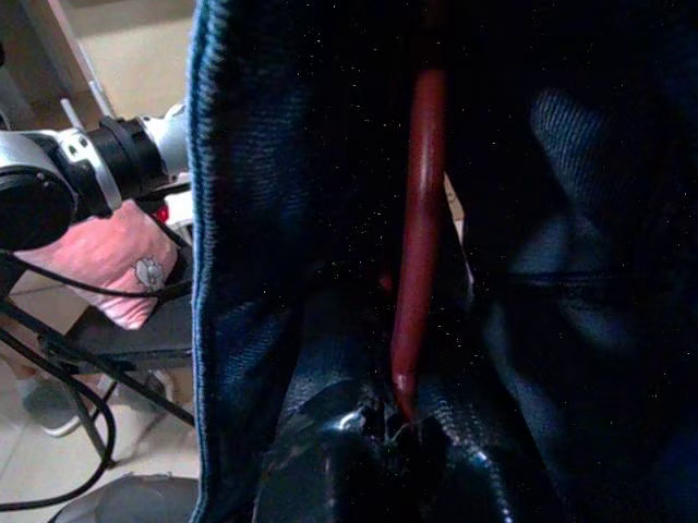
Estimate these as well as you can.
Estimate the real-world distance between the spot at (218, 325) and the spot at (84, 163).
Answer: about 0.279 meters
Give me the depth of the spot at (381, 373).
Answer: about 0.061 meters
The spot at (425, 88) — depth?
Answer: about 0.055 meters
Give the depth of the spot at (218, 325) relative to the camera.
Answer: about 0.075 meters
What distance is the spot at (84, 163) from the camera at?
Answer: about 0.297 meters
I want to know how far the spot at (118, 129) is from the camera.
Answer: about 0.303 meters
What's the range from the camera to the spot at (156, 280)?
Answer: about 0.915 meters
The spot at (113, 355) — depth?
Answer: about 0.864 meters
